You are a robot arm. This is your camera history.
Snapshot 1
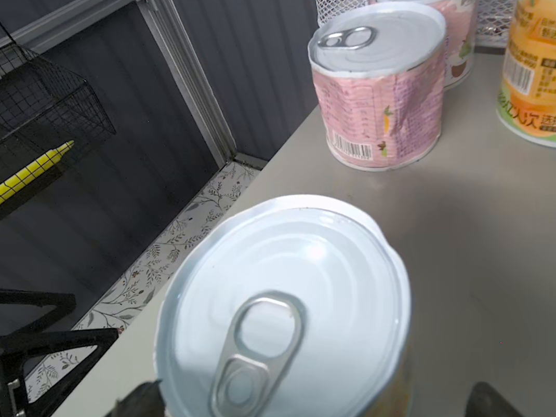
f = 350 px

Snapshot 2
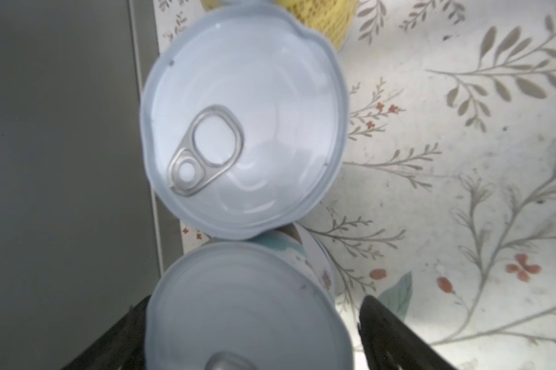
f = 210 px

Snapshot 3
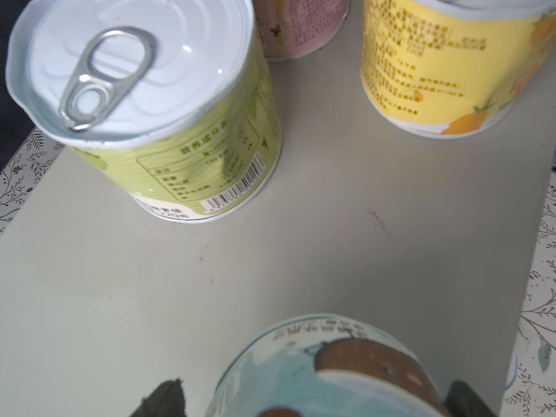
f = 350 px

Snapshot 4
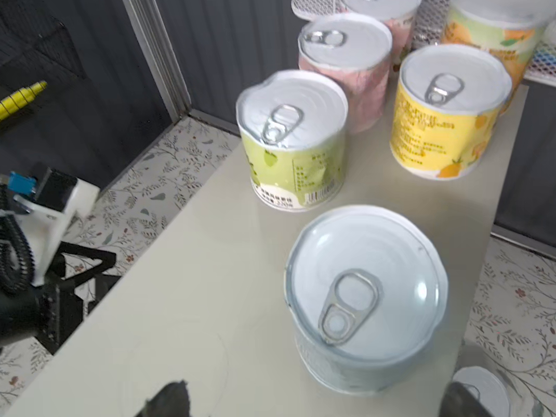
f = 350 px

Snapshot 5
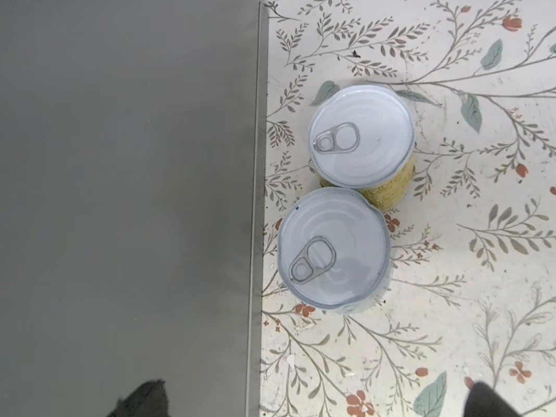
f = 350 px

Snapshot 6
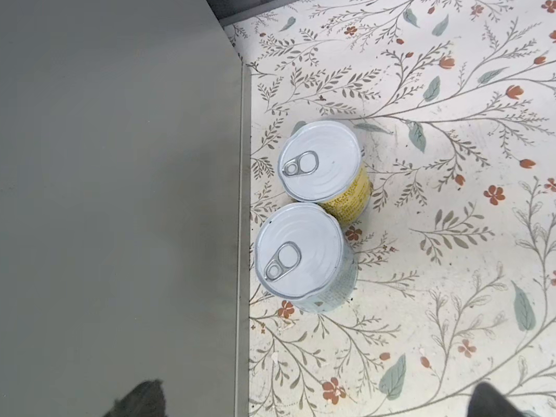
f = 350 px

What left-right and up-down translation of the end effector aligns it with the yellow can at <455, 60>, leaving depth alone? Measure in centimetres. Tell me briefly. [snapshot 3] Go 4.9 centimeters to the right and 7.5 centimeters up.
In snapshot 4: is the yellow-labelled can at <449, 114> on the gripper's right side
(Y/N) Y
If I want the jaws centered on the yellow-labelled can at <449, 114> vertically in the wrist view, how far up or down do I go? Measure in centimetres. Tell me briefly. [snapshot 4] Moving 3.4 centimeters up aligns it.
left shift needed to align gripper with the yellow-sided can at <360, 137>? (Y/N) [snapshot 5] N
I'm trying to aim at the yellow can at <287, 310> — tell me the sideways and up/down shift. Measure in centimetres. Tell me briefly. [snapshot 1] I'd say 0.7 centimeters to the left and 1.7 centimeters up.
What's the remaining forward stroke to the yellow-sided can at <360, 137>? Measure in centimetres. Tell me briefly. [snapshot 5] Close to 17.5 centimeters.
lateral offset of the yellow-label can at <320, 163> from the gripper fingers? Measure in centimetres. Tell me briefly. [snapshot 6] Roughly 0.8 centimeters to the right.
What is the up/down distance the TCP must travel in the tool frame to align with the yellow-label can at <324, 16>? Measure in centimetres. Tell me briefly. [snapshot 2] The yellow-label can at <324, 16> is 10.6 centimeters up.
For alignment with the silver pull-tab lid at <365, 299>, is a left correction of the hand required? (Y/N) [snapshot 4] N
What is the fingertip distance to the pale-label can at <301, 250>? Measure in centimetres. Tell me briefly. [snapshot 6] I estimate 18.2 centimeters.
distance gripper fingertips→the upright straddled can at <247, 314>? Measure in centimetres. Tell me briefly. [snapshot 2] Close to 2.5 centimeters.
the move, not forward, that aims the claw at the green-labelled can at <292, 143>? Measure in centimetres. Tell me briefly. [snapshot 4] Just 1.1 centimeters to the left and 2.1 centimeters up.
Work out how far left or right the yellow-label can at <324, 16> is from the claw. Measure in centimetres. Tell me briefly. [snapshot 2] It's 2.7 centimeters to the right.
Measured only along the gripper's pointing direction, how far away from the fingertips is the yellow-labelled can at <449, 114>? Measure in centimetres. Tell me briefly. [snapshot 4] Looks like 16.4 centimeters.
